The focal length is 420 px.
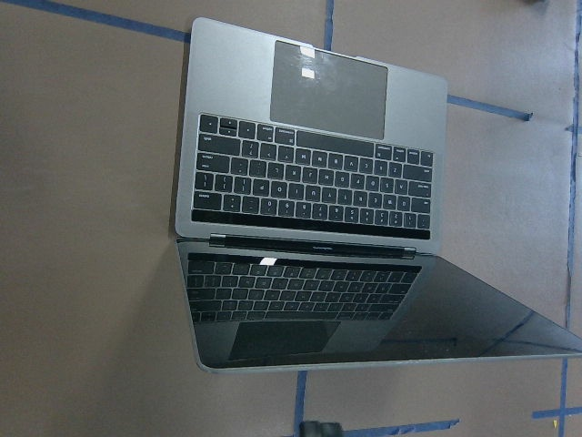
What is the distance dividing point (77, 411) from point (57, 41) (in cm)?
32.6

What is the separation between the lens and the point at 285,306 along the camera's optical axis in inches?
11.85

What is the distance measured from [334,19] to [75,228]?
346 mm

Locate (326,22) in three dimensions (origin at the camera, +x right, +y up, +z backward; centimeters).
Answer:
(3.8, 21.9, -46.7)

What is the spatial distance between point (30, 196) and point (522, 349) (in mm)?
406

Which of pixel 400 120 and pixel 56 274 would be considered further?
pixel 400 120

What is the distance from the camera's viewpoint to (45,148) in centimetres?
36.7

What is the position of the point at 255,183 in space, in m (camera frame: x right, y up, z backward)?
(-0.036, 0.038, -0.424)

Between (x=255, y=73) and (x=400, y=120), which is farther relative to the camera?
(x=400, y=120)

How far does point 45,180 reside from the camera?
367 millimetres

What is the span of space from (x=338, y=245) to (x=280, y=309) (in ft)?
0.581

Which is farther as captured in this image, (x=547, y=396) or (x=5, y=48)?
(x=547, y=396)

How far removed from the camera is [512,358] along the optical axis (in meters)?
0.283

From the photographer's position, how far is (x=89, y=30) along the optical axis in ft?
1.251

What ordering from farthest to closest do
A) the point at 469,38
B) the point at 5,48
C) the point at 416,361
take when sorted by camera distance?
the point at 469,38, the point at 5,48, the point at 416,361

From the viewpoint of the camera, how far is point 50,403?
0.363 m

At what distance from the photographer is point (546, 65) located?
58.6cm

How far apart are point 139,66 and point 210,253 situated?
0.189 meters

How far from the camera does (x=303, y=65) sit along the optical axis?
447 mm

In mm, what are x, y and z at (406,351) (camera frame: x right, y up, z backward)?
(72, -82, -264)

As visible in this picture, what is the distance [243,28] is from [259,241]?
0.702ft

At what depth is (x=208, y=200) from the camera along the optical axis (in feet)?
1.335

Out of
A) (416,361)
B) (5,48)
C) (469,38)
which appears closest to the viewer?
(416,361)
